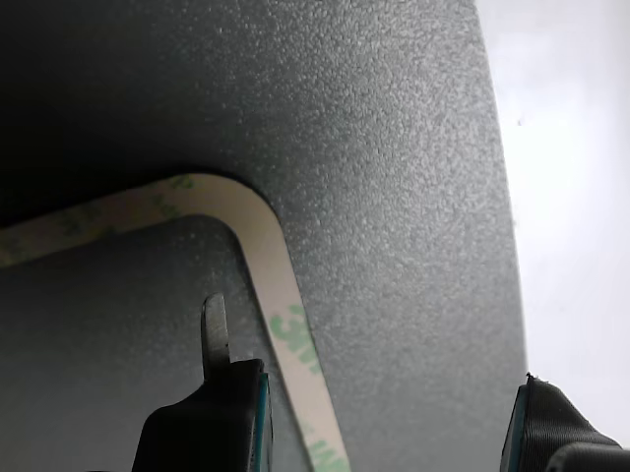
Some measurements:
- Distance of the point at (48, 442) from the lens (centimetres)?
= 20.1
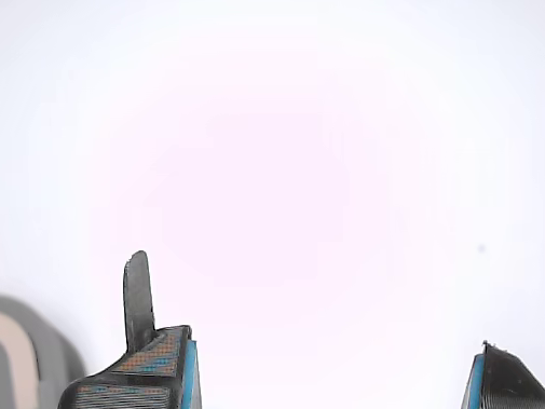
- Distance of the point at (331, 223) from the lens (centimetres)?
= 36.7
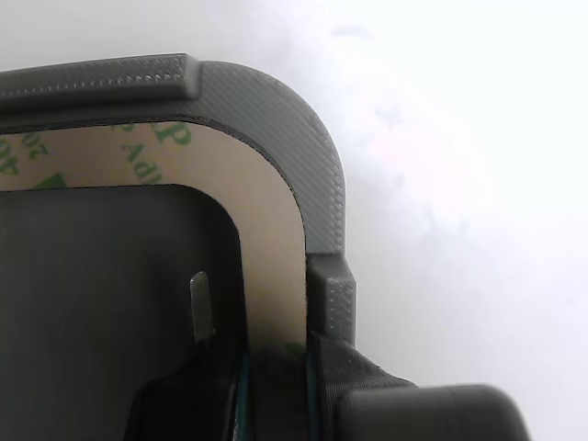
- Distance of the point at (340, 66) from the lens (centimetres)?
= 19.1
